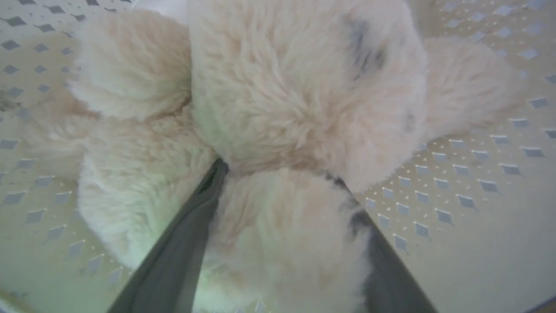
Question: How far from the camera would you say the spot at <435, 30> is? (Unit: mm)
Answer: Around 153 millimetres.

